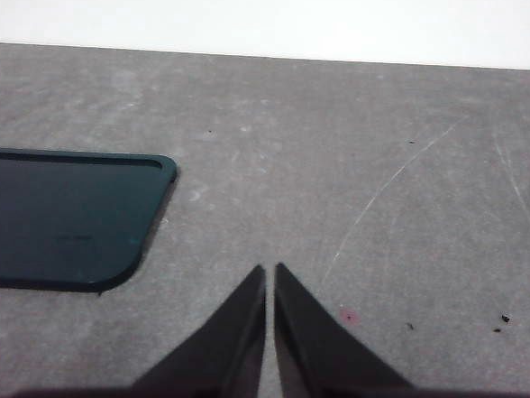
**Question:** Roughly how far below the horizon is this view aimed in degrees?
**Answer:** 36 degrees.

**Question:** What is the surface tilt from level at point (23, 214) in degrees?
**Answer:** 1 degree.

